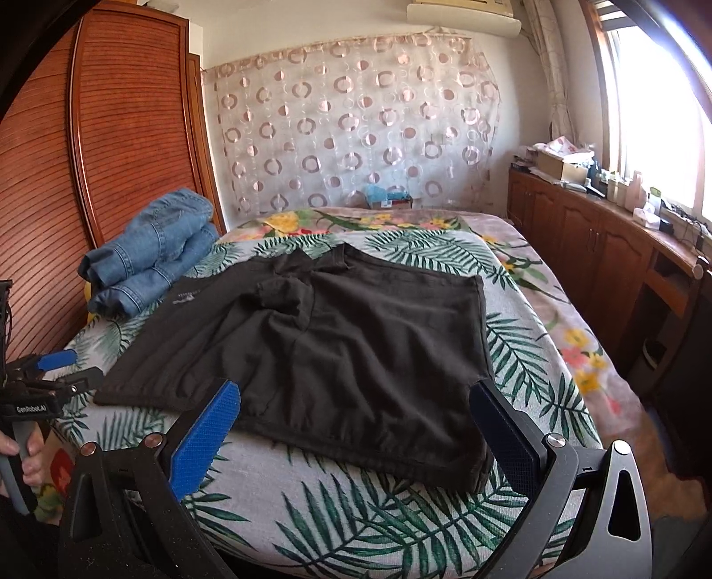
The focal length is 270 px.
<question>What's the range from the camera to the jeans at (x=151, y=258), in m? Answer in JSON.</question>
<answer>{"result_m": 0.320}</answer>
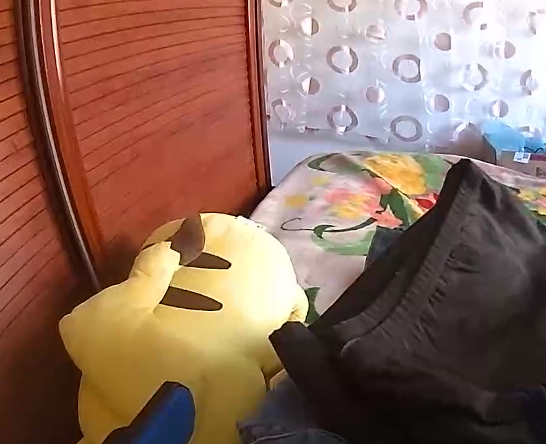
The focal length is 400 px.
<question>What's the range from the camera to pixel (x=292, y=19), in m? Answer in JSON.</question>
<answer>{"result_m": 1.695}</answer>
